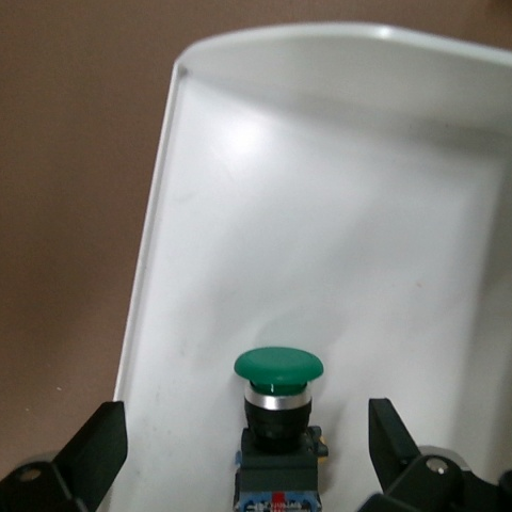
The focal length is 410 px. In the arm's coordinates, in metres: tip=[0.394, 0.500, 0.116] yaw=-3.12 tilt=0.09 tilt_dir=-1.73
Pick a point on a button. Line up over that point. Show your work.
Button: at (277, 425)
Going straight down, the gripper lands at: (247, 404)
Offset right in the picture ≈ 0.012 m
Offset up in the picture ≈ -0.008 m
Picture right, in the arm's axes = (cos(yaw), sin(yaw)) = (cos(-3.12), sin(-3.12)) = (-1.000, -0.022)
Picture up, in the arm's axes = (-sin(yaw), cos(yaw)) = (0.022, -1.000)
Move = offset right × picture right + offset up × picture up = 0.012 × (-1.000, -0.022) + (-0.008) × (0.022, -1.000) = (-0.012, 0.008) m
Target = tip + move = (0.394, 0.500) + (-0.012, 0.008) = (0.382, 0.508) m
Length of the move = √((-0.012)² + 0.008²) = 0.014 m
Lined up before moving (within 0.02 m)? 0.014 < 0.02, so yes
